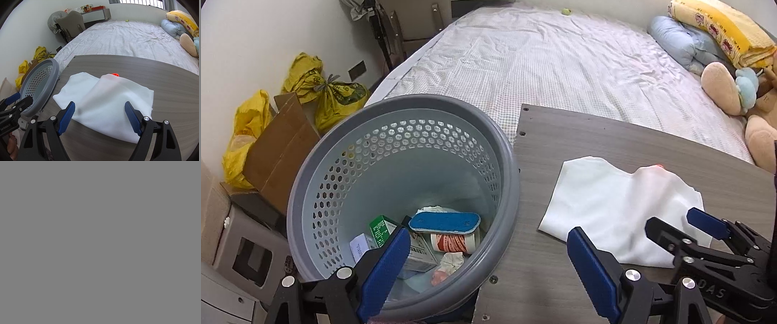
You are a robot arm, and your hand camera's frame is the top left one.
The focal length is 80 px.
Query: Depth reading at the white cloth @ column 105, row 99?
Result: 14.0cm
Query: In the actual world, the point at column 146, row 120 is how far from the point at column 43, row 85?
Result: 47.5cm
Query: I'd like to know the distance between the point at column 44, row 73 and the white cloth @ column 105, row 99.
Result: 37.1cm
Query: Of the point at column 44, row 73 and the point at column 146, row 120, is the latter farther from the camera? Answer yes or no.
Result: no
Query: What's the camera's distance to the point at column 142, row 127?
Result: 6.0cm
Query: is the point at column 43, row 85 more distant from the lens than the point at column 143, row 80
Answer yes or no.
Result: yes
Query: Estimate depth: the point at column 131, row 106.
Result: 9.8cm
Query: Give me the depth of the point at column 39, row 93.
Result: 33.5cm
